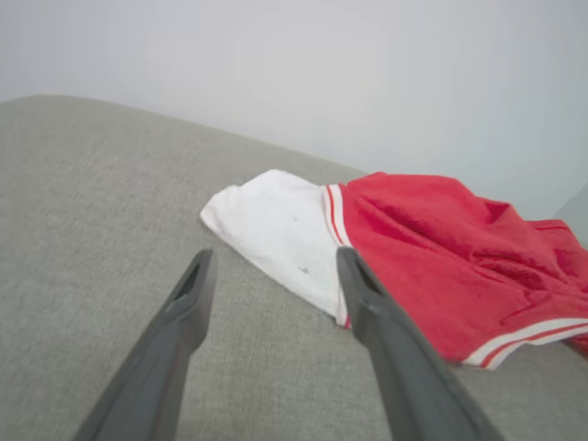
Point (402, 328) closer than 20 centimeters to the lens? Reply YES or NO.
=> YES
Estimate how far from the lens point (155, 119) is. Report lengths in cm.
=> 38.3 centimeters
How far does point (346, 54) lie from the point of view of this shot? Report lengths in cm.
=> 50.4 centimeters
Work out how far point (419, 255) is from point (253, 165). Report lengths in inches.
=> 7.9 inches
